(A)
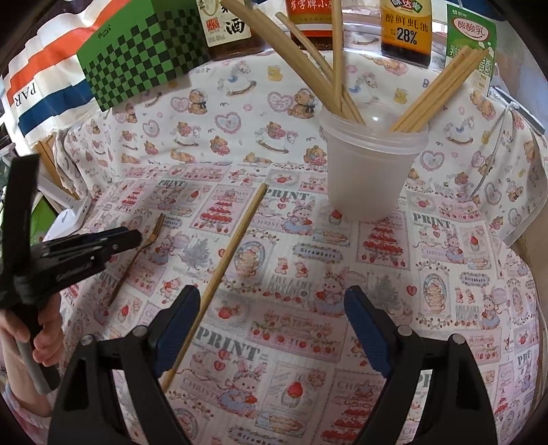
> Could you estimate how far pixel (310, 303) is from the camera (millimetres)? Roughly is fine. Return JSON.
{"value_mm": 155}
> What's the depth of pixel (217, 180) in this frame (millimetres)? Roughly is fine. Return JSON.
{"value_mm": 265}
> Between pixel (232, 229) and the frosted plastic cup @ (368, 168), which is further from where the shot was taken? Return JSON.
{"value": "pixel (232, 229)"}
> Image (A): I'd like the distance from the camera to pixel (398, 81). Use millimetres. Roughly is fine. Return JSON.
{"value_mm": 138}
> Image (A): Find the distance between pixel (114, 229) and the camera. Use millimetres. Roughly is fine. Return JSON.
{"value_mm": 183}
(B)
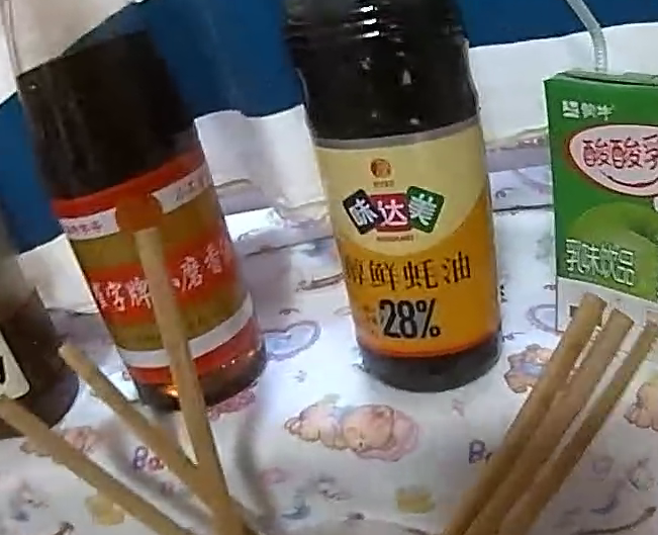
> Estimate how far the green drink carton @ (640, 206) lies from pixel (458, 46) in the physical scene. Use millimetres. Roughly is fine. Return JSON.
{"value_mm": 85}
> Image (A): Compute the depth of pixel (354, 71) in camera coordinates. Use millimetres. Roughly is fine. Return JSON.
{"value_mm": 148}
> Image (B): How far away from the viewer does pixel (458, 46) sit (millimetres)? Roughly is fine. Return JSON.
{"value_mm": 190}
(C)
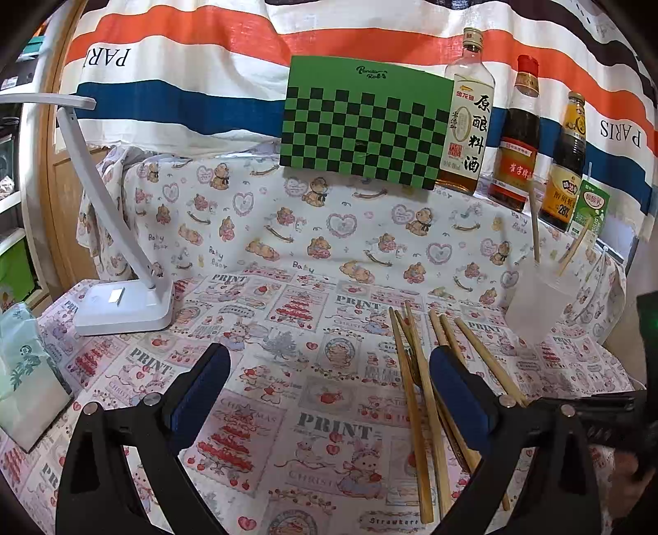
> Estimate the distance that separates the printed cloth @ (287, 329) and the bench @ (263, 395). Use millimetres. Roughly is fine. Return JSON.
{"value_mm": 81}
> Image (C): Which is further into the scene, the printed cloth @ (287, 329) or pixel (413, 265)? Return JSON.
{"value": "pixel (413, 265)"}
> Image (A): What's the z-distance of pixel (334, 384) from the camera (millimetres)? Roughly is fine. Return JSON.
{"value_mm": 113}
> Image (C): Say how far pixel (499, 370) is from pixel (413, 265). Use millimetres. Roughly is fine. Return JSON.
{"value_mm": 174}
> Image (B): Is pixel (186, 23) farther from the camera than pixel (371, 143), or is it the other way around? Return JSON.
{"value": "pixel (186, 23)"}
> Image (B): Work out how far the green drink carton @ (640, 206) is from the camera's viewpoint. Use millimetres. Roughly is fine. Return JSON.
{"value_mm": 206}
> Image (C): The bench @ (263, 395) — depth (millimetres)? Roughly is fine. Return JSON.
{"value_mm": 173}
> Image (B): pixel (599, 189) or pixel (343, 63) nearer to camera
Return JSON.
{"value": "pixel (343, 63)"}
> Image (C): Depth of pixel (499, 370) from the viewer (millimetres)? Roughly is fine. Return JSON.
{"value_mm": 212}
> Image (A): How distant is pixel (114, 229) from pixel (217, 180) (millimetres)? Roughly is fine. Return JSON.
{"value_mm": 146}
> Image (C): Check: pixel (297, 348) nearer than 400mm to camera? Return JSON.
{"value": true}
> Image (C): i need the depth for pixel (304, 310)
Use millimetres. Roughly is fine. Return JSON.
{"value_mm": 272}
